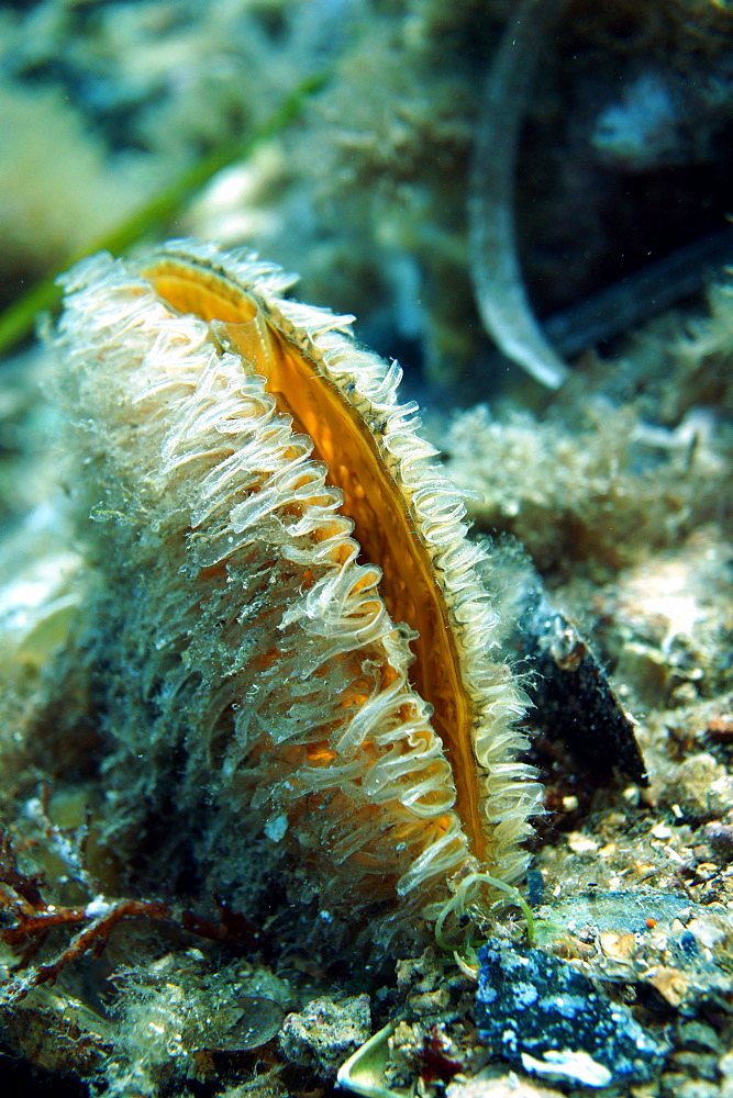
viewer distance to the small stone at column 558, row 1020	10.7 centimeters
